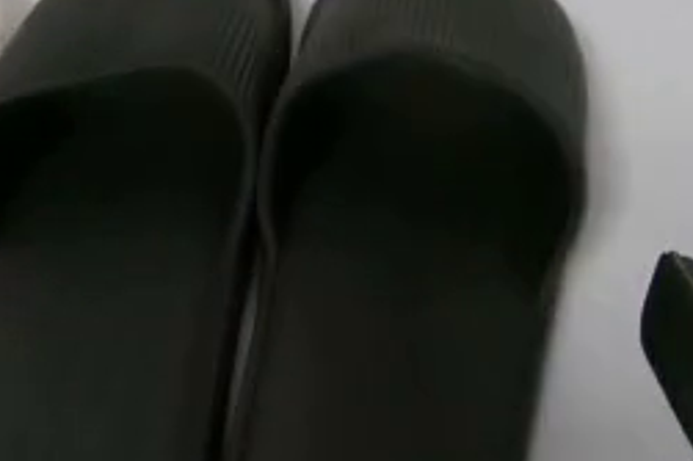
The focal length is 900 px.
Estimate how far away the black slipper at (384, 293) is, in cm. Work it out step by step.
Actual span ≈ 8.9 cm
Endpoints: (264, 267), (545, 329)
Apparent span = √((545 - 264)² + (329 - 267)²) = 288 px
Depth = focal length · actual span / apparent span = 900 · 8.9 / 288 = 27.8 cm
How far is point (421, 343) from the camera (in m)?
0.273
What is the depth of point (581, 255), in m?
0.320
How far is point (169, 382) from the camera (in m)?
0.273
